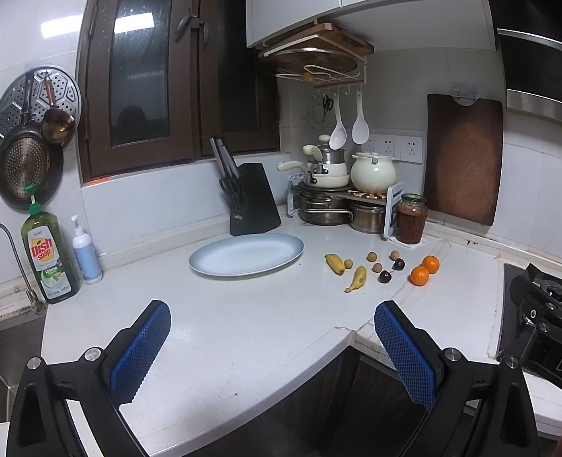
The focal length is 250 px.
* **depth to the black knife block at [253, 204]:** 77.2 centimetres
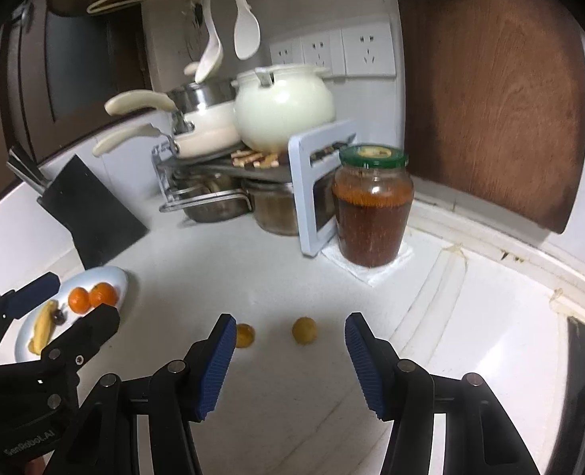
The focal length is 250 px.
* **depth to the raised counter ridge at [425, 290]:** 27.2 centimetres
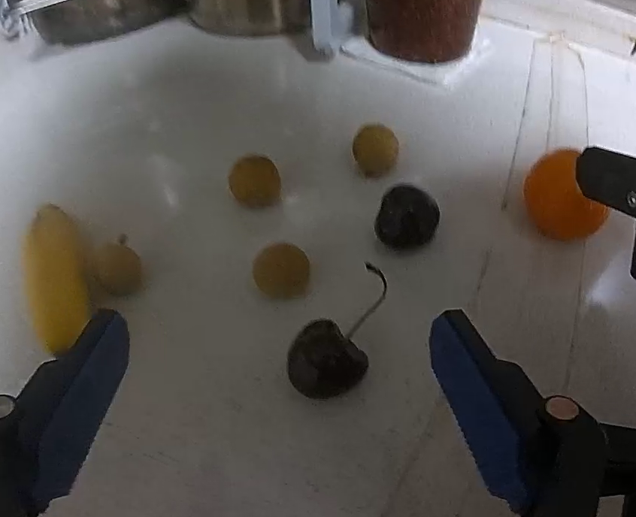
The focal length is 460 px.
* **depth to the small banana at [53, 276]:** 17.8 centimetres
